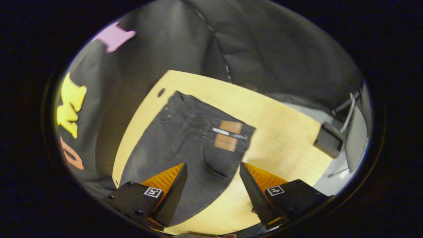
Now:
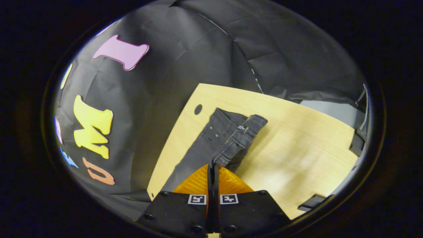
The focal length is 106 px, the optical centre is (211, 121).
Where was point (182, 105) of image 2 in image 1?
[149, 88]
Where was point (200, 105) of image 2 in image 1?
[163, 89]
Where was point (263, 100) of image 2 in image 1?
[218, 84]
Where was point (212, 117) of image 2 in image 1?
[170, 99]
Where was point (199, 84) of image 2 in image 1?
[169, 70]
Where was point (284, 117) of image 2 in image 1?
[234, 99]
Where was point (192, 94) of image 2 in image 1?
[160, 78]
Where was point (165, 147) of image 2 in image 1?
[126, 130]
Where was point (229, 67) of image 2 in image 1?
[202, 59]
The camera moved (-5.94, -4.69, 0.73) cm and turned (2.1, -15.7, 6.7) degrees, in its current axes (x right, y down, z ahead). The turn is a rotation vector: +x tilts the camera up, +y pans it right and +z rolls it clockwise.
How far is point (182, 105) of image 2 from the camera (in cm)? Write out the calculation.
Same point in image 1: (149, 88)
Lens distortion: too large to triangulate
Depth ≈ 56.3 cm
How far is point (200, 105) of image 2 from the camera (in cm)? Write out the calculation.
Same point in image 1: (163, 89)
Lens distortion: too large to triangulate
Depth ≈ 46.3 cm
